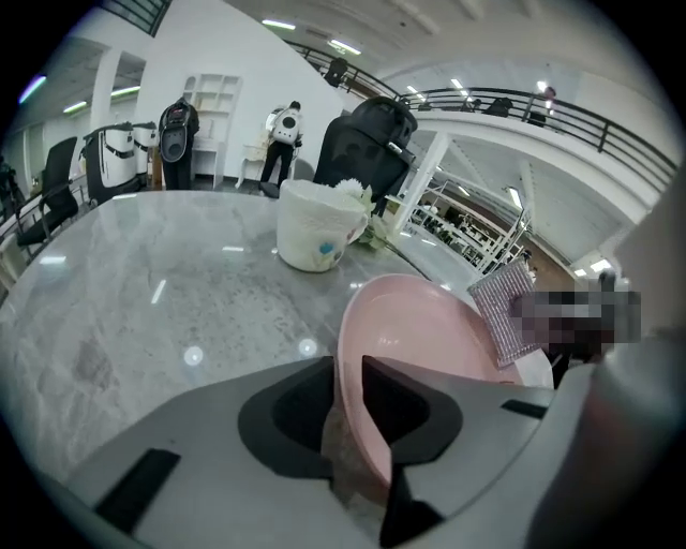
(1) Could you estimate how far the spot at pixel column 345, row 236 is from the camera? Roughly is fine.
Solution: Looks like 18 centimetres.
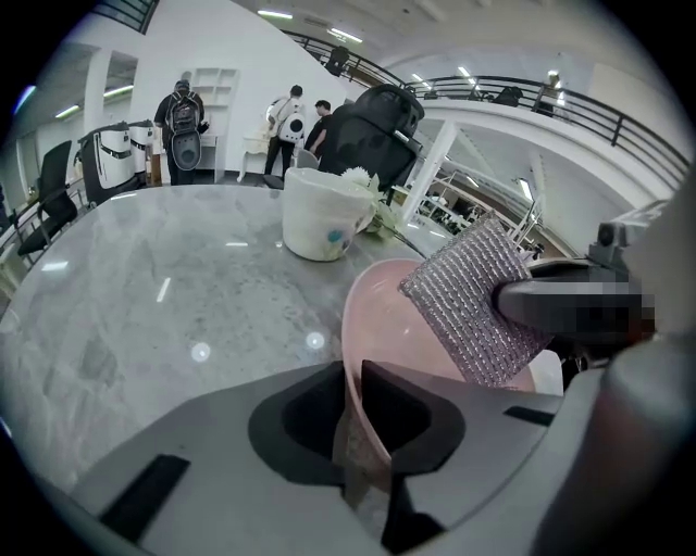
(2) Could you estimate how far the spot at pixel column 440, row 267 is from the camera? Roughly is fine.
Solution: Looks like 10 centimetres.
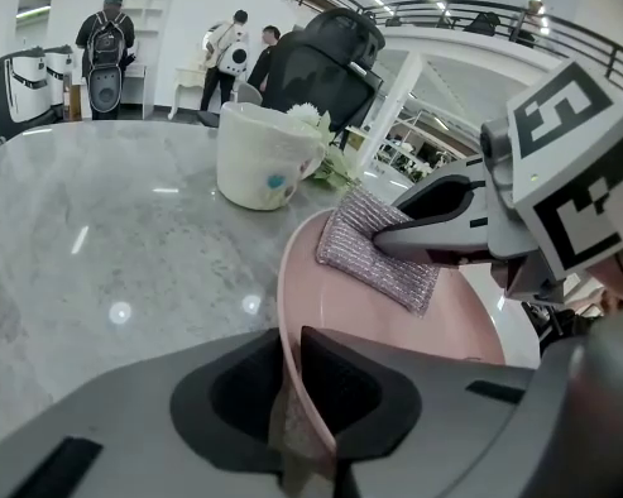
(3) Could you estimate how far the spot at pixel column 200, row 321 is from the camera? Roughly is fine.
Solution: Looks like 10 centimetres.
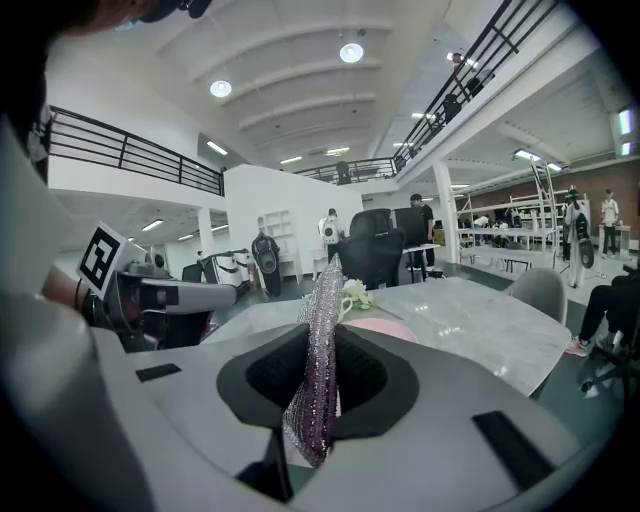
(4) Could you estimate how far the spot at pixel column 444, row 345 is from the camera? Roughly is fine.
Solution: Looks like 29 centimetres.
